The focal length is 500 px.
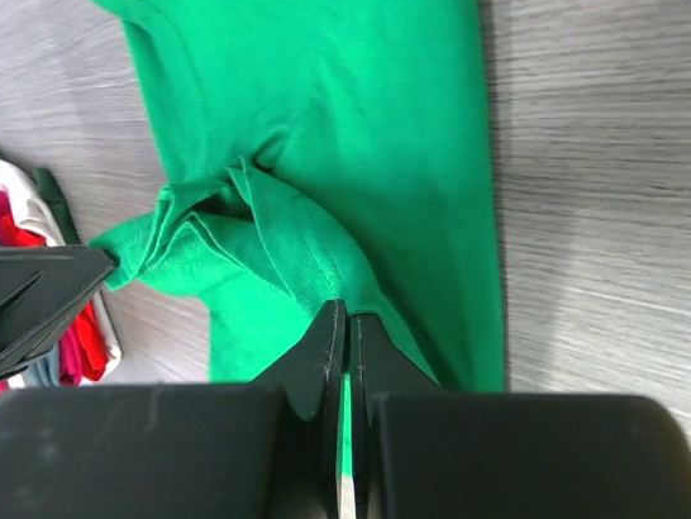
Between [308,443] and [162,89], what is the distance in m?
0.257

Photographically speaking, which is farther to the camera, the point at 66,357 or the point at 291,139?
the point at 66,357

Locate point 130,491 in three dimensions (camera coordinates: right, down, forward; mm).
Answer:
(-13, 14, 31)

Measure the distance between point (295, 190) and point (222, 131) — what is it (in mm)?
64

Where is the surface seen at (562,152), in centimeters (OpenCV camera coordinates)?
(6.6, -3.2, 14.7)

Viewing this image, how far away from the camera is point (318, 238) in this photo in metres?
0.184

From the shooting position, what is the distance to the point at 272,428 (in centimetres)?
3.9

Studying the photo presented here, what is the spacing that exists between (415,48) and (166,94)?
0.163m

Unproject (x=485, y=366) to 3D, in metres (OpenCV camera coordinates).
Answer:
(0.054, 0.041, 0.190)

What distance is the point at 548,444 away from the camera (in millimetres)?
32

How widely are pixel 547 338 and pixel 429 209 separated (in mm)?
64

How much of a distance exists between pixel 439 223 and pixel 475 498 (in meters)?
0.149

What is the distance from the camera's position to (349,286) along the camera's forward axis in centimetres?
16.8

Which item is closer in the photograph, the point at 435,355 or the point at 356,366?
the point at 356,366

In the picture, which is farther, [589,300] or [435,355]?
[435,355]

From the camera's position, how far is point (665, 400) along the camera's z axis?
15.7 cm

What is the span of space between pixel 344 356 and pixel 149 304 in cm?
38.5

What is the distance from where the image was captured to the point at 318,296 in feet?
0.585

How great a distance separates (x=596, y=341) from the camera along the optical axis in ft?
0.541

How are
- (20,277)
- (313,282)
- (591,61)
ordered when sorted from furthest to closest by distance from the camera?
(20,277) → (313,282) → (591,61)

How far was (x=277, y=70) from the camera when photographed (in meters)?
0.201

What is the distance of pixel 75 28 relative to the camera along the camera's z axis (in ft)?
1.071

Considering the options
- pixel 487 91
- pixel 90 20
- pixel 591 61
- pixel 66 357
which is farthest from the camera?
pixel 66 357
